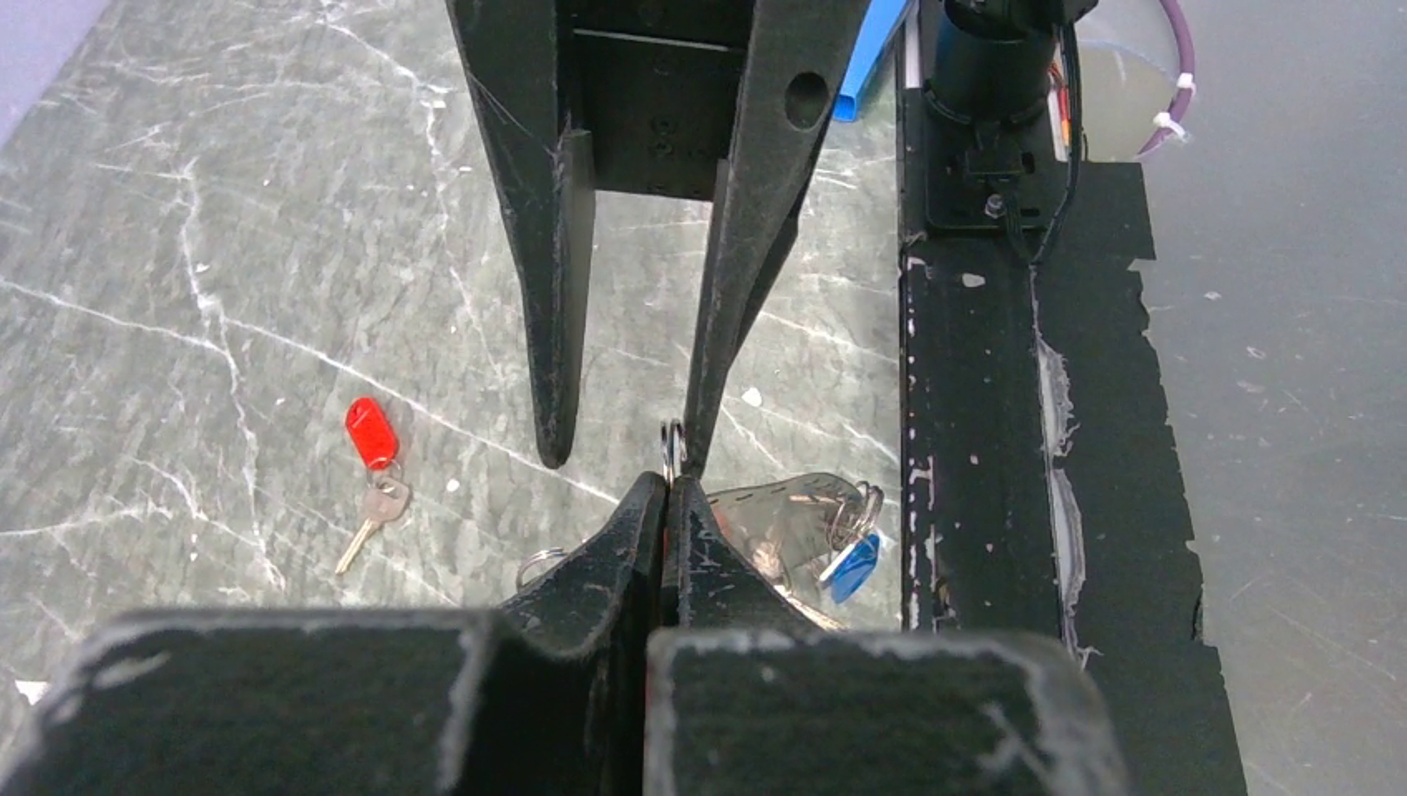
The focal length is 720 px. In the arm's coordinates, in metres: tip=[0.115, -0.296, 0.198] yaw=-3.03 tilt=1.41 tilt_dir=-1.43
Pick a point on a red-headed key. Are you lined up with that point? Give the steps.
Red-headed key: at (369, 427)
Where the gripper would land if lowered vertically: (759, 652)
Gap right in the image ≈ -0.207 m
Gap up in the image ≈ 0.119 m
Image right, in the arm's axes = (cos(yaw), sin(yaw)) = (cos(-3.03), sin(-3.03)) = (-0.994, -0.111)
Image up, in the arm's axes = (-sin(yaw), cos(yaw)) = (0.111, -0.994)
Move = gap right * image right + gap up * image up = -0.207 * (-0.994, -0.111) + 0.119 * (0.111, -0.994) = (0.219, -0.095) m
New position = tip + move = (0.115, -0.296) + (0.219, -0.095) = (0.334, -0.391) m
Length of the move = sqrt(0.219^2 + (-0.095)^2) = 0.239 m
Lined up (within 0.02 m)? 0.239 >= 0.02, so no
